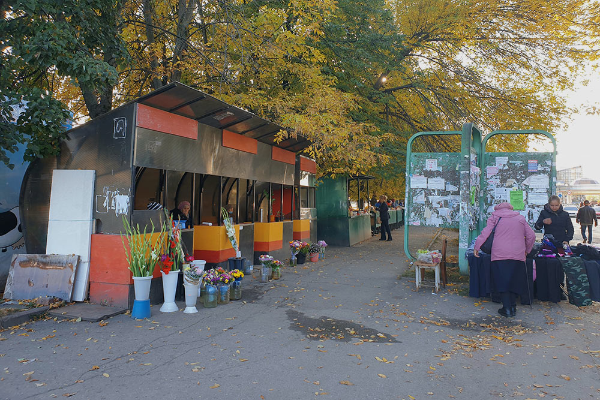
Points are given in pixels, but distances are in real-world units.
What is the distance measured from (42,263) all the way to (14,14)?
4388mm

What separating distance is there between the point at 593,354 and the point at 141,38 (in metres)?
11.6

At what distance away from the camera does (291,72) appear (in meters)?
11.4

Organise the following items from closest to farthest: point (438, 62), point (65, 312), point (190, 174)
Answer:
point (65, 312) < point (190, 174) < point (438, 62)

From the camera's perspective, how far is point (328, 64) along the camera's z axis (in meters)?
13.3

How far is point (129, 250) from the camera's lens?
6195 mm

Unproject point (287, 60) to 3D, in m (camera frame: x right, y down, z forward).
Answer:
(-0.36, -4.11, 11.73)

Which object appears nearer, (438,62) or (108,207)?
(108,207)

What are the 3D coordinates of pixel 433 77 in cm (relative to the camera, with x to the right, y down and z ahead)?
(485, -445, 1447)

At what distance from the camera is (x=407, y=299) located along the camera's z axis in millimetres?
7254

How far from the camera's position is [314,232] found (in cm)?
1427

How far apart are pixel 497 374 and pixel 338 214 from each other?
11.9 m

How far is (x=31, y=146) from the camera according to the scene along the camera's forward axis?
6.45 meters

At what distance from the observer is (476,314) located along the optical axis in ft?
20.7

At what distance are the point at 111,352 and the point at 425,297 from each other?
210 inches

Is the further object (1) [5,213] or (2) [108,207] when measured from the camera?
(1) [5,213]

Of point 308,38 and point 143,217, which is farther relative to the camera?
point 308,38

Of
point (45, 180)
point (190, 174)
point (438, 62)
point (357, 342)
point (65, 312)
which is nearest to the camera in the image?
point (357, 342)

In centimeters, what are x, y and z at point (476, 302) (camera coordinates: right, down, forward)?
(311, 181, 702)

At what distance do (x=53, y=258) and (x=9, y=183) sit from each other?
2.66m

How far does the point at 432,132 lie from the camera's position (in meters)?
9.30

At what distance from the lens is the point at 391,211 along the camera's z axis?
24016mm

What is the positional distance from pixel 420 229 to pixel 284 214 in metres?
17.0
